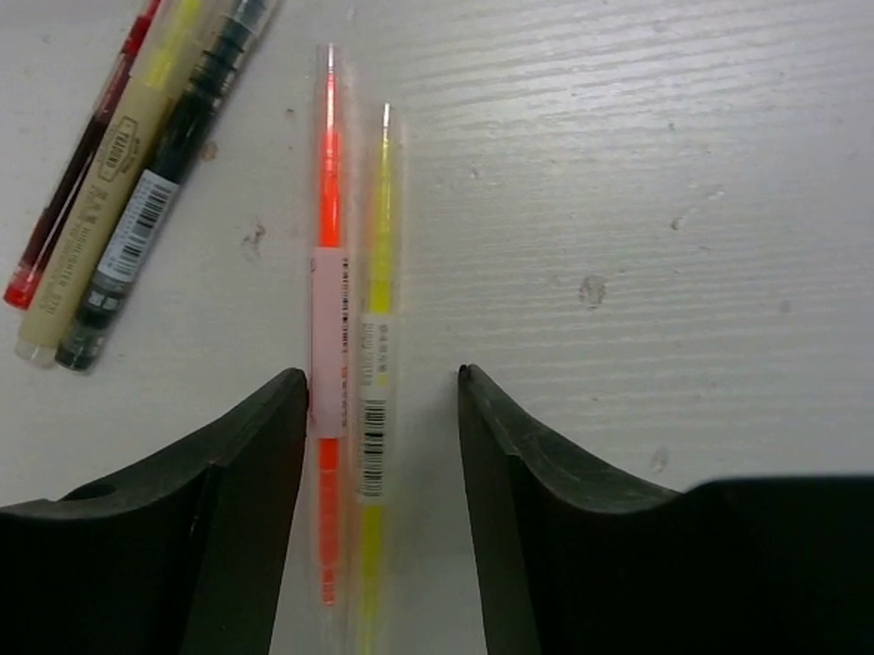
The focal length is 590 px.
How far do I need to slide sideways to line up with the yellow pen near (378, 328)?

left by 0.1 centimetres

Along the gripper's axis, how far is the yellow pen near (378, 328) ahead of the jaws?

about 1.3 centimetres

